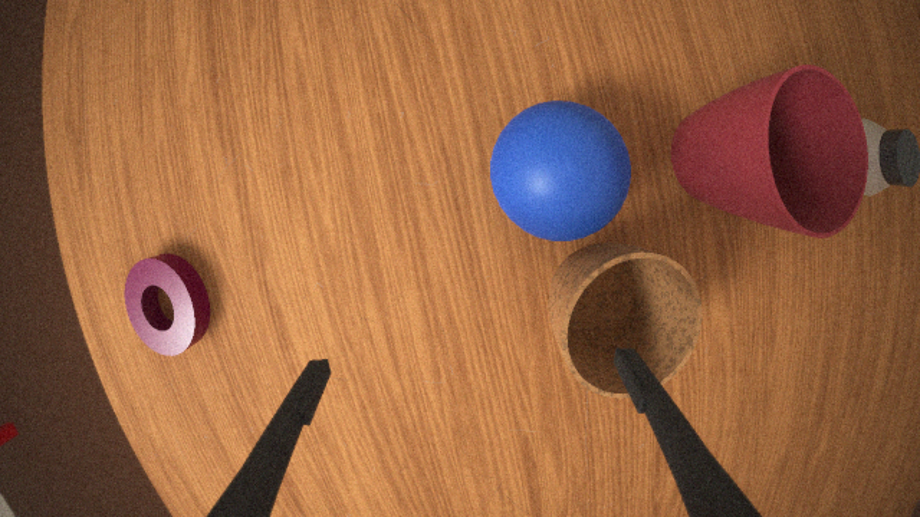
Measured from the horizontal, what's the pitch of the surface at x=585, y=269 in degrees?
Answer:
Around 90°.
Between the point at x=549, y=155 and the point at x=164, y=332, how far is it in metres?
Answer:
Around 0.259 m.
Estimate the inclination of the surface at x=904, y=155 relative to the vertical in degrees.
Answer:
Around 89°.
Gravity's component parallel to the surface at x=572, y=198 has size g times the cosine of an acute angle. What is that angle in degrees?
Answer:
Around 68°.
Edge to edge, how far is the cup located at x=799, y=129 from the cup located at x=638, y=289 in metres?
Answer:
Around 0.041 m.
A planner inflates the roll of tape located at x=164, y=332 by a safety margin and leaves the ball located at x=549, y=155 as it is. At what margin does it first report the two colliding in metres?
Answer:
Around 0.194 m.
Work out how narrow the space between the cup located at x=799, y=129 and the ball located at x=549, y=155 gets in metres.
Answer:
Around 0.039 m.
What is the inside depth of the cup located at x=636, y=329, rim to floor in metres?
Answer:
Around 0.063 m.
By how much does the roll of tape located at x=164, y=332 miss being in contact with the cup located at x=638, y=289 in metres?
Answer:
Around 0.213 m.
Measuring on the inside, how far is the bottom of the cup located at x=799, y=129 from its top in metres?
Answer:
Around 0.093 m.
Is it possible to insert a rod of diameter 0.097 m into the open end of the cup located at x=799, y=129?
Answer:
No.
